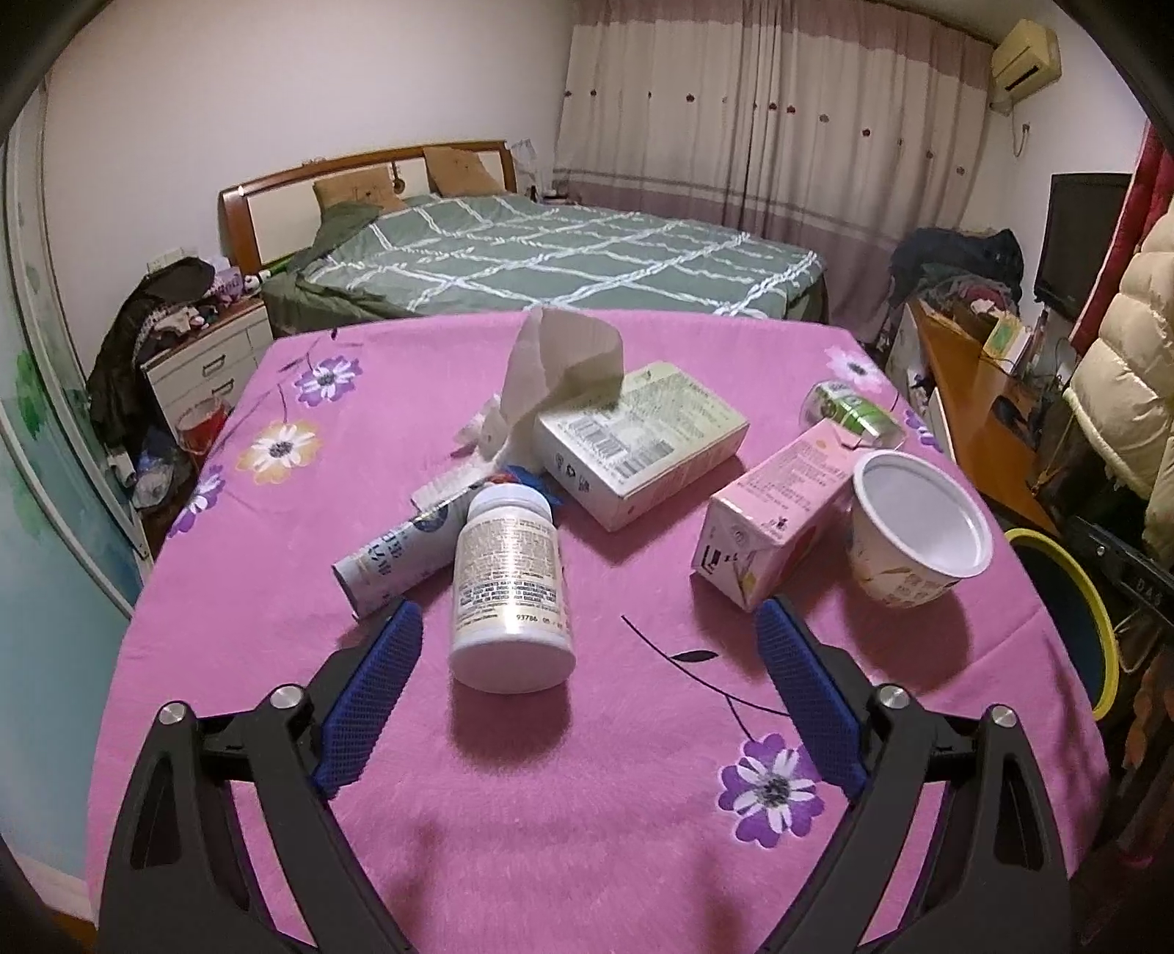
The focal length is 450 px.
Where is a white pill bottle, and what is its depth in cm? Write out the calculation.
Pixel: (512, 588)
Endpoints: (452, 594), (564, 584)
Span in pixels = √((564 − 452)² + (594 − 584)²) = 112 px
True span ≈ 4.2 cm
Depth = focal length × true span ÷ span in pixels = 450 × 4.2 ÷ 112 = 16.9 cm
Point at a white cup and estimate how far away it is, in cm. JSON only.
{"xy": [918, 529], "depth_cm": 21.8}
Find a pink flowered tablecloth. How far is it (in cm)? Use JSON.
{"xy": [588, 808], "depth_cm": 13.4}
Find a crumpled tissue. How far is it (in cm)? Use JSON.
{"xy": [566, 368], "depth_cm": 26.4}
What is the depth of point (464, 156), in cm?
208.3
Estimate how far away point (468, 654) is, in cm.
14.4
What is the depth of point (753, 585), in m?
0.188
